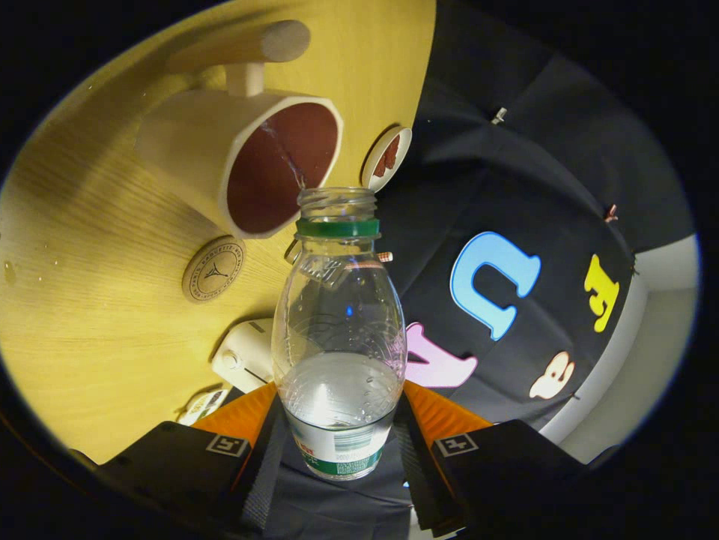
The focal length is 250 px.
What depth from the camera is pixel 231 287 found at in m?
0.304

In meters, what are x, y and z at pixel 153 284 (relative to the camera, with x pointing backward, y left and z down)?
(-0.170, 0.193, 0.013)

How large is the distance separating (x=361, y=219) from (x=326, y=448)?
4.83 inches

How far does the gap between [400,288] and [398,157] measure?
1.371ft

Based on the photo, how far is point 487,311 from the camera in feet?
2.233

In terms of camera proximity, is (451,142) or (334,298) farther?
(451,142)

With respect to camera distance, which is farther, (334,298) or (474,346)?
(474,346)

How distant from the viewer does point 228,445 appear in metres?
0.055

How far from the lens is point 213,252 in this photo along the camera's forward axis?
0.235 metres

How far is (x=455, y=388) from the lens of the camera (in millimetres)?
646

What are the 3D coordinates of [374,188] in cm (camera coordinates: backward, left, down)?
(-62.2, -4.3, -24.8)

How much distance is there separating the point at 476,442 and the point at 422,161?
0.890 meters

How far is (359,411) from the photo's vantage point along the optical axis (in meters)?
0.086

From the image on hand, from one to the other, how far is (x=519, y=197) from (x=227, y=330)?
3.272 ft

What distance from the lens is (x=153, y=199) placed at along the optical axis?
0.134 metres

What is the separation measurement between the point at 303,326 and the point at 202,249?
0.655 feet

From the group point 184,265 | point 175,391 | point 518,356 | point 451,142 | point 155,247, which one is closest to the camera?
point 155,247

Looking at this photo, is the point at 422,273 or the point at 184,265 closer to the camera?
the point at 184,265

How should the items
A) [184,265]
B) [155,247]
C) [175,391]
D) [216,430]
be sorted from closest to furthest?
1. [216,430]
2. [155,247]
3. [184,265]
4. [175,391]

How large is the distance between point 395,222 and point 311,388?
0.688 meters

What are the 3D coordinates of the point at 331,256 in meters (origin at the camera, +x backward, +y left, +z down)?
(-0.088, 0.010, -0.005)

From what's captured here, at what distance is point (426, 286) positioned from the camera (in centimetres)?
69.3

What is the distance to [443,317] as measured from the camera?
67.9 cm
